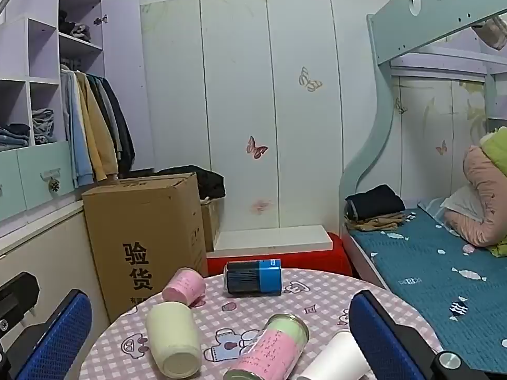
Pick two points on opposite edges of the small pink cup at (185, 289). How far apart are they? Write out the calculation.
True size ≈ 6.3 cm
Edge pixels: (171, 279), (198, 299)
Apparent size = √((198 - 171)² + (299 - 279)²) = 34 px
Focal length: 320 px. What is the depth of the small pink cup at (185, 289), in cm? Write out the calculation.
Depth = focal length · true size / apparent size = 320 · 6.3 / 34 = 59.3 cm
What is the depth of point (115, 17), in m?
1.65
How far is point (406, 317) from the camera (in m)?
0.45
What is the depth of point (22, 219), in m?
1.04
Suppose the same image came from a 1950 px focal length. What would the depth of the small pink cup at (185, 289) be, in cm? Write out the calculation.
Depth = focal length · true size / apparent size = 1950 · 6.3 / 34 = 361.3 cm
